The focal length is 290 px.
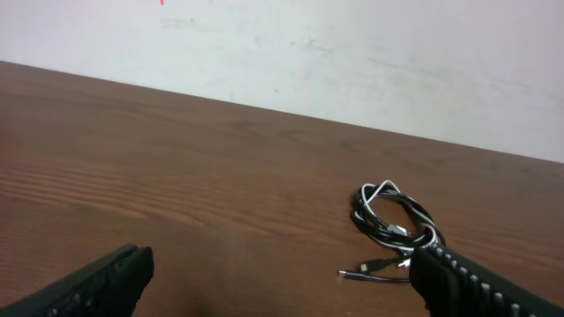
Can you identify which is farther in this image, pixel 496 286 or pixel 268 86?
pixel 268 86

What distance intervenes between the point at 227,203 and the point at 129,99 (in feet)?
1.06

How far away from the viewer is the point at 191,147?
43.5 cm

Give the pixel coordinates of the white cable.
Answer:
(382, 187)

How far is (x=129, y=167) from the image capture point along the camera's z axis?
1.207ft

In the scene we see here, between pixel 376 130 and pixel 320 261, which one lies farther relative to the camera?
pixel 376 130

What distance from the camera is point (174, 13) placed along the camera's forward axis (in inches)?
20.13

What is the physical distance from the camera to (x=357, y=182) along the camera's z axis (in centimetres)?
44.3

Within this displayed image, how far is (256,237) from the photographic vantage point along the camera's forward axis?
0.31 m

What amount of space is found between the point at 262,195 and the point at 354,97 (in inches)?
13.15

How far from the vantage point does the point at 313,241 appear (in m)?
0.32

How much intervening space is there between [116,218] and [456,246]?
0.40 meters

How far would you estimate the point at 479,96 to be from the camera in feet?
1.97

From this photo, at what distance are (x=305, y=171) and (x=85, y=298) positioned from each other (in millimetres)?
382

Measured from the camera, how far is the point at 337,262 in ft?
1.00

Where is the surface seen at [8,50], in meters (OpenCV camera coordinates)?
(-0.528, -0.207, 0.543)

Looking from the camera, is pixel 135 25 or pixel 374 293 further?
pixel 135 25

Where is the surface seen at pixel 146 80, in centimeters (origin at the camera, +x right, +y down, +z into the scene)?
(-27.8, -15.8, 57.5)

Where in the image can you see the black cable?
(359,214)
